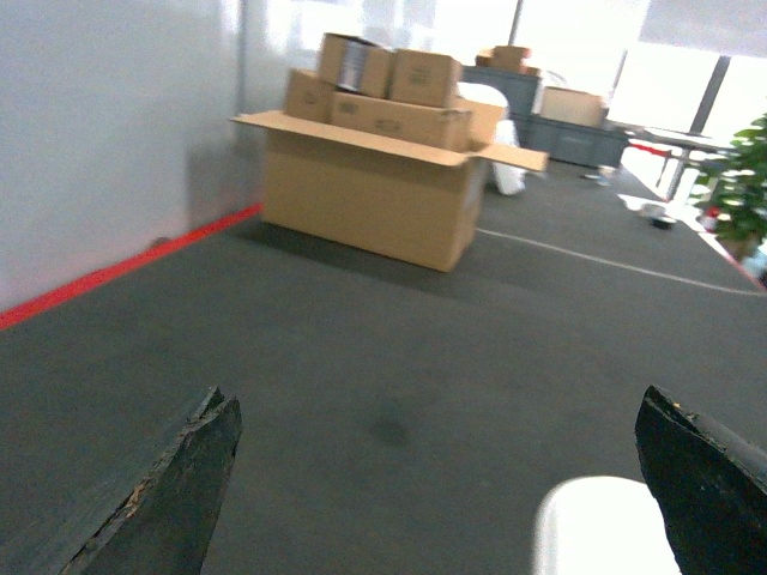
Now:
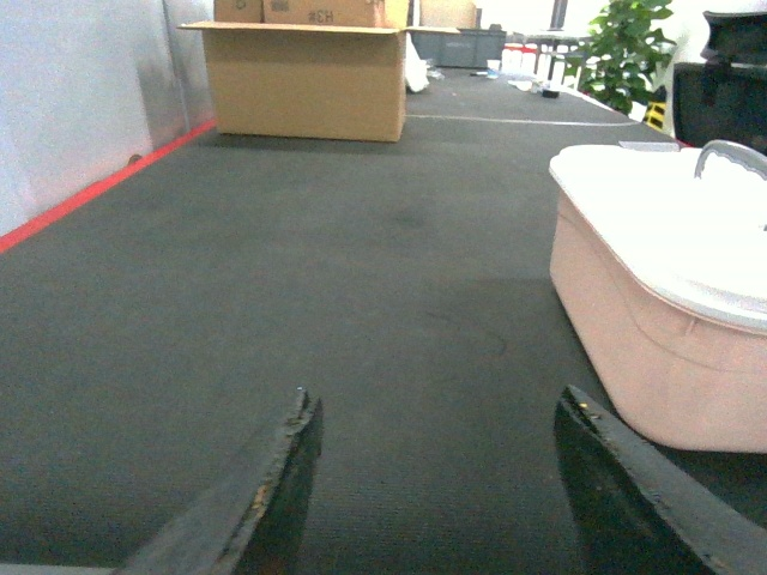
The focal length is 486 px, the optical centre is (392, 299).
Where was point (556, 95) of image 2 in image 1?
[669, 226]
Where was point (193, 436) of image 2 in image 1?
out of view
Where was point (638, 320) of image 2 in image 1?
out of view
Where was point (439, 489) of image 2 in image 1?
out of view
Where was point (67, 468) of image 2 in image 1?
out of view
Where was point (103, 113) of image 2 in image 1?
[126, 199]
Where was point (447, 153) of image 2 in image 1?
[497, 305]
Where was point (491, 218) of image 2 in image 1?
[501, 449]
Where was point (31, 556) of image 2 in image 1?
out of view
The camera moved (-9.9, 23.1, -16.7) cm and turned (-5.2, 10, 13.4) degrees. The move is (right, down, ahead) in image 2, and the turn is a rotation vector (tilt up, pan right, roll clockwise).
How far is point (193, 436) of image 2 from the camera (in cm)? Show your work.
Same point in image 1: out of view, so can't triangulate
Depth by eye ≈ 36.9 cm
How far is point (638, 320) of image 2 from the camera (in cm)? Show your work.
Same point in image 1: out of view, so can't triangulate
Depth by eye ≈ 33.6 cm
